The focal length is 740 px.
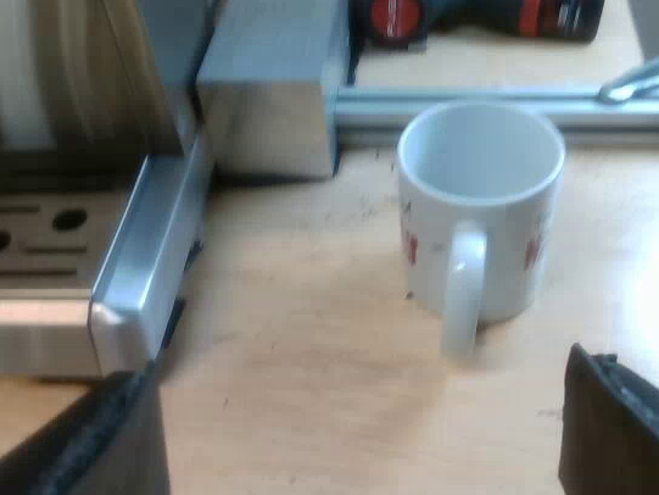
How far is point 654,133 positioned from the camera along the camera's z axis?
0.486 m

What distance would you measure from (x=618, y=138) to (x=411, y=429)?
255mm

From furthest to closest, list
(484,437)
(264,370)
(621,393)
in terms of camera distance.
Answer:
1. (264,370)
2. (484,437)
3. (621,393)

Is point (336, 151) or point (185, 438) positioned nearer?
point (185, 438)

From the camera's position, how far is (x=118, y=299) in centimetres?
37.4

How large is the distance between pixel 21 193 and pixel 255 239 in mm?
136

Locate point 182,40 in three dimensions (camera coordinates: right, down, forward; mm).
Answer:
(-88, -123, 453)

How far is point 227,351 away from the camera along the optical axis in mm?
413

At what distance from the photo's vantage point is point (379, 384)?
0.387 meters

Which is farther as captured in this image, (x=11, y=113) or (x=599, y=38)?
(x=599, y=38)

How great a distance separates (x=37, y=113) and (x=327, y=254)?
0.610 feet

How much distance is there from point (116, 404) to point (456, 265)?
0.833 ft

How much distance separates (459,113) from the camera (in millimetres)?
395

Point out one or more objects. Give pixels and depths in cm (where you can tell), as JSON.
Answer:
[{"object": "espresso machine", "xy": [132, 277], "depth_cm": 38.4}, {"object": "white mug", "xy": [482, 196]}, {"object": "grey metal block", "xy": [271, 67], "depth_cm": 46.0}]

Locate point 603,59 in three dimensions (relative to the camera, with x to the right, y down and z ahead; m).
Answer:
(0.209, -0.143, 0.566)

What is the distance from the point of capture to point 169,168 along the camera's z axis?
1.448 ft

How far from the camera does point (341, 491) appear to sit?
1.143ft

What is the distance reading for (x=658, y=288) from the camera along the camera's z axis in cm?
41.2
